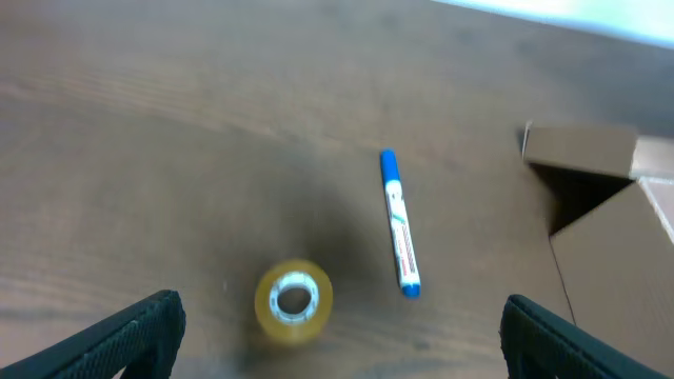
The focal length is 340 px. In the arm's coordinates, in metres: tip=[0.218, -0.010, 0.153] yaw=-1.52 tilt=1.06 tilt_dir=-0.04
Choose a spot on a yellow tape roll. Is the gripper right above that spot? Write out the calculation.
Yellow tape roll: pixel (291, 327)
Where the gripper would land: (300, 374)
Gap right in the picture ≈ -0.010 m
Gap up in the picture ≈ 0.027 m
Picture right, in the arm's axes = (cos(yaw), sin(yaw)) = (cos(-1.52), sin(-1.52)) = (0.051, -0.999)
Picture up, in the arm's axes = (-sin(yaw), cos(yaw)) = (0.999, 0.051)
Move = gap right × picture right + gap up × picture up = -0.010 × (0.051, -0.999) + 0.027 × (0.999, 0.051) = (0.026, 0.011) m
Goal = tip + move = (0.218, -0.010) + (0.026, 0.011) = (0.244, 0.001) m
Length of the move = √(0.026² + 0.011²) = 0.028 m
Lined up (within 0.02 m)? 0.028 ≥ 0.02, so no
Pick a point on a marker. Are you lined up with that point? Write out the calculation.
Marker: pixel (408, 272)
Where the gripper would land: (300, 374)
Gap right in the picture ≈ 0.079 m
Gap up in the picture ≈ 0.072 m
Picture right, in the arm's axes = (cos(yaw), sin(yaw)) = (cos(-1.52), sin(-1.52)) = (0.051, -0.999)
Picture up, in the arm's axes = (-sin(yaw), cos(yaw)) = (0.999, 0.051)
Move = gap right × picture right + gap up × picture up = 0.079 × (0.051, -0.999) + 0.072 × (0.999, 0.051) = (0.076, -0.075) m
Goal = tip + move = (0.218, -0.010) + (0.076, -0.075) = (0.294, -0.085) m
Length of the move = √(0.076² + (-0.075)²) = 0.107 m
Lined up (within 0.02 m)? 0.107 ≥ 0.02, so no
